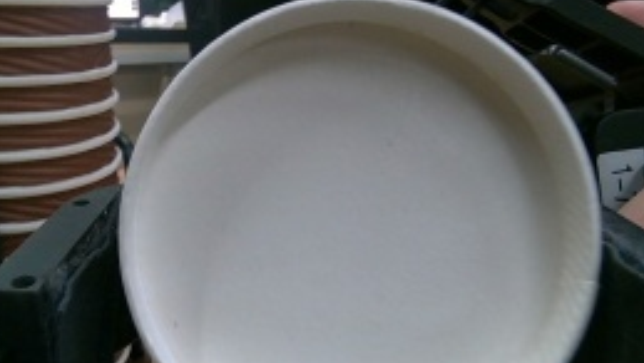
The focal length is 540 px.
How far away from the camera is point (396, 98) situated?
0.09 meters

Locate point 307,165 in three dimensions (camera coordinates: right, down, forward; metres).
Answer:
(-0.003, -0.003, 0.088)

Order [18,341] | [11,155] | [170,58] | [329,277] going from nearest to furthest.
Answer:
[18,341], [329,277], [11,155], [170,58]

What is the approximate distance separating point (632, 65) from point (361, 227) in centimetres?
10.0

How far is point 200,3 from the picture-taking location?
1503mm

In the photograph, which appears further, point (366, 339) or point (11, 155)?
point (11, 155)

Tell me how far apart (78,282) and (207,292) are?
20 mm

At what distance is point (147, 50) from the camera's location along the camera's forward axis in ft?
5.77

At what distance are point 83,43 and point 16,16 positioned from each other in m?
0.03

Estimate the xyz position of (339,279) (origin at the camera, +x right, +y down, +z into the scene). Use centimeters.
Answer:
(0.3, 1.6, 8.6)

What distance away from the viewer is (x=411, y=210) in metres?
0.09

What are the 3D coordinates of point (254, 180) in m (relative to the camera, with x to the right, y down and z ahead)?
(-0.011, 0.000, 0.088)

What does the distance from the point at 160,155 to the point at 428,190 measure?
0.141 feet

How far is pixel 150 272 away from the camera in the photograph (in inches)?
3.20

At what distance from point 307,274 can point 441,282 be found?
0.069 ft

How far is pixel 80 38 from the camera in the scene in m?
0.20

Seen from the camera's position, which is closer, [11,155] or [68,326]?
[68,326]

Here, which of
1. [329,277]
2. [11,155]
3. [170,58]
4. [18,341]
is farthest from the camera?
[170,58]

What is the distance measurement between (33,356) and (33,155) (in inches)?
5.77

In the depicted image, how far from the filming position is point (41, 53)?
186 mm

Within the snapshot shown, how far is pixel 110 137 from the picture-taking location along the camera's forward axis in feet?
0.73

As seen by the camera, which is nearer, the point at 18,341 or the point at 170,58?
the point at 18,341

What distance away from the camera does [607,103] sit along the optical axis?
0.475ft
